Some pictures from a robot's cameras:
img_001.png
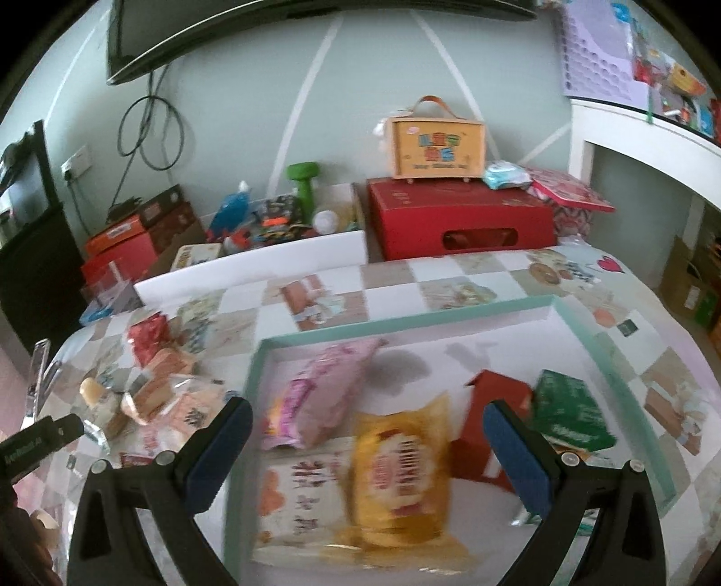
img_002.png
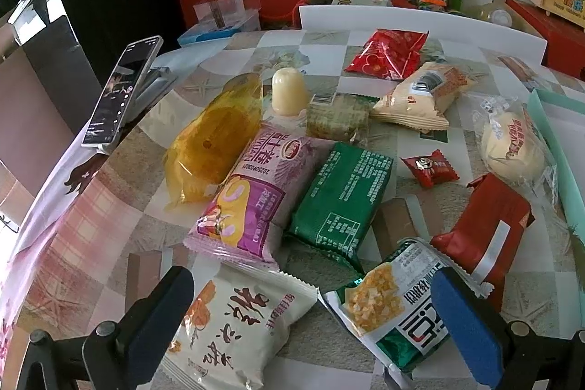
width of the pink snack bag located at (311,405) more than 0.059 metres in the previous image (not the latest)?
No
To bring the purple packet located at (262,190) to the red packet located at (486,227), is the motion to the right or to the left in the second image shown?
right
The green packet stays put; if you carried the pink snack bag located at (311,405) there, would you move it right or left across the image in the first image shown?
right
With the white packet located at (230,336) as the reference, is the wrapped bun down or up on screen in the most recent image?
up
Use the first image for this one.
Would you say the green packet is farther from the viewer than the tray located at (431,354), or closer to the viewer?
closer
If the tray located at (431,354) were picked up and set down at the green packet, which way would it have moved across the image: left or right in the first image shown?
right
